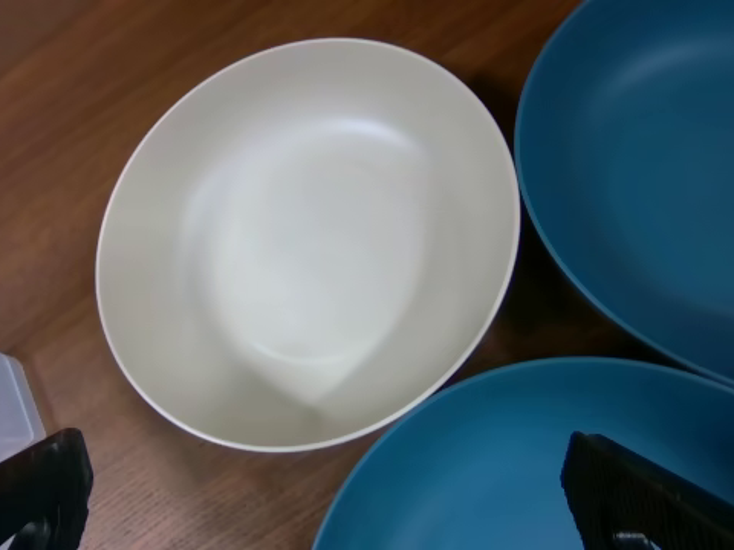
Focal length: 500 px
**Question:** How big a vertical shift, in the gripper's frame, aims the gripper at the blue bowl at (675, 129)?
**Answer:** 0.04 metres up.

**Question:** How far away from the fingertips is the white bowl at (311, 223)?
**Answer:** 0.19 metres.

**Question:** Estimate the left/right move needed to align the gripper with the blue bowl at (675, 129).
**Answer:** 0.17 metres to the right.

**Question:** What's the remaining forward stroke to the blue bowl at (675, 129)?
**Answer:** 0.18 metres.

